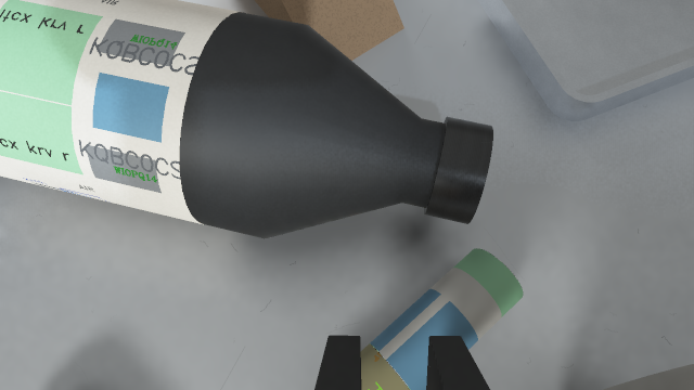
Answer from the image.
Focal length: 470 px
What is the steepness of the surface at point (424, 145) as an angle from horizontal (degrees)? 4°
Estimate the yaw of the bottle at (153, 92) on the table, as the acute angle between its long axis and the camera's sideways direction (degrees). 14°
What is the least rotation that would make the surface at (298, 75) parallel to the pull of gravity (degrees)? 62°
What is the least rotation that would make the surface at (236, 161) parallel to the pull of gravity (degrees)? 49°
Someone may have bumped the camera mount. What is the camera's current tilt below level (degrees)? 68°
